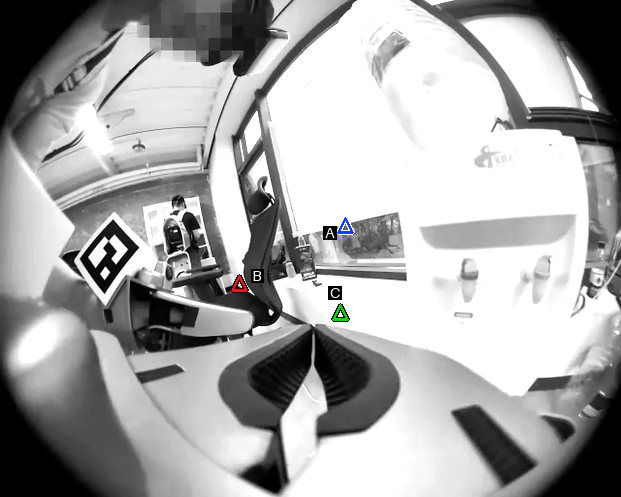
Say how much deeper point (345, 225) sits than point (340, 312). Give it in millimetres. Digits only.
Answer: 282
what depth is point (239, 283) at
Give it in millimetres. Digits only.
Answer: 2455
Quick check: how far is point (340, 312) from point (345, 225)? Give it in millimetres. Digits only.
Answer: 605
